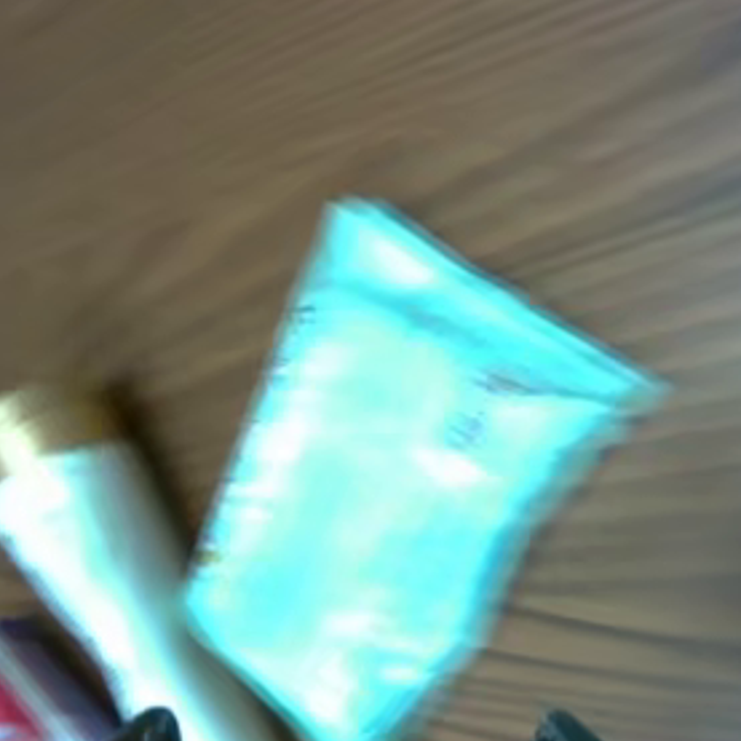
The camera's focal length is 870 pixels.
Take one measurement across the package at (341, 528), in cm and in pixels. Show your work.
Real span: about 12.6 cm
Opposite edges: (242, 673), (503, 291)
Apparent span = sqrt((503 - 242)^2 + (673 - 291)^2) = 463 px
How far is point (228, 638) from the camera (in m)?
0.246
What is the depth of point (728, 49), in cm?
17.7
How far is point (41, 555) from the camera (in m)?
0.266
